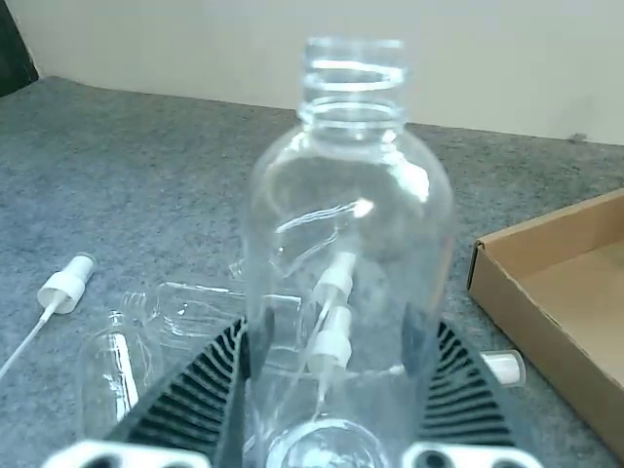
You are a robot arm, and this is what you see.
What's the length of the vector from the point at <106, 368> to the point at <560, 194>? Give it in inches. 13 inches
Tell me the distance from the viewpoint to the point at <24, 122>. Give it in inches. 22 inches
Distance, the point at <24, 122> to the point at <463, 132>? Give it in inches. 21 inches
